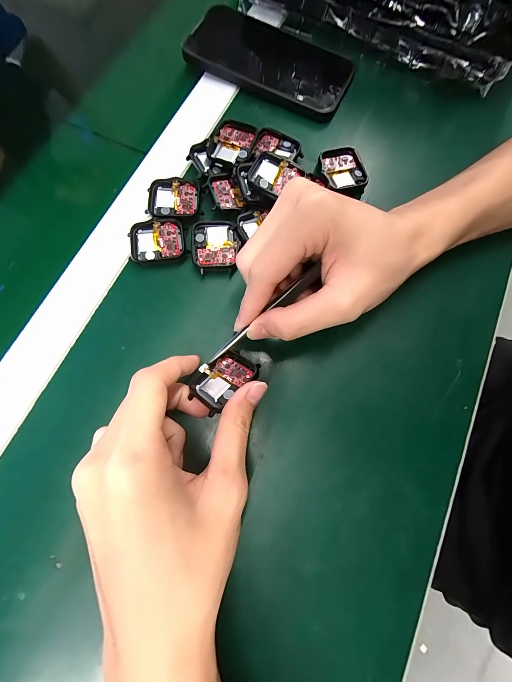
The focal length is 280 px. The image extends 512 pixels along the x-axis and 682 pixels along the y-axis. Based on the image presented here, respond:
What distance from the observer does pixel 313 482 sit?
0.20 meters

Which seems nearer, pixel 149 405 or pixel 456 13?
pixel 149 405

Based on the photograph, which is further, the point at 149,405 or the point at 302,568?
the point at 302,568

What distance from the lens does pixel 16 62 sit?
91.8 centimetres

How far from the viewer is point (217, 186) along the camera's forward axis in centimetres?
24.2

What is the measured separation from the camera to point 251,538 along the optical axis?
0.18 m

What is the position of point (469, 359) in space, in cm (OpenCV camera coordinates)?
(16.8, 1.5, 22.3)

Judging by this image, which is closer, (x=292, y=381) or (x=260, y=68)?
(x=292, y=381)

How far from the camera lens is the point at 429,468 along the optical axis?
20.0 cm

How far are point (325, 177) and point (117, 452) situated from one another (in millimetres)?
258

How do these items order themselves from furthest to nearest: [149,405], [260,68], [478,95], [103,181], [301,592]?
[103,181] → [260,68] → [478,95] → [301,592] → [149,405]

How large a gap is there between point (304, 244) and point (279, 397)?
0.11 metres

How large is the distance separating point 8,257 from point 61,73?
822 millimetres

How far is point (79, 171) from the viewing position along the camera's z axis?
1094 millimetres

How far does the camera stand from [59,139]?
1.02 m

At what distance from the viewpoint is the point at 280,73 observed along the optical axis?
13.54 inches

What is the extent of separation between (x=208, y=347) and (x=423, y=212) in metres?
0.18

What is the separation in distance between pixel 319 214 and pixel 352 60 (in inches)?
10.32

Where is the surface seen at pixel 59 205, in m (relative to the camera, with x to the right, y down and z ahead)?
(-0.759, -0.524, 1.087)

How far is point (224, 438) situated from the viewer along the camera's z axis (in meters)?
0.16

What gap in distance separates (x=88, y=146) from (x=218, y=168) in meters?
1.19

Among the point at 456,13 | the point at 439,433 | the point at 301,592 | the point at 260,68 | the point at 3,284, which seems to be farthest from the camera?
the point at 3,284

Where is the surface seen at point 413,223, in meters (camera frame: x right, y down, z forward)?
(0.103, -0.077, 0.185)
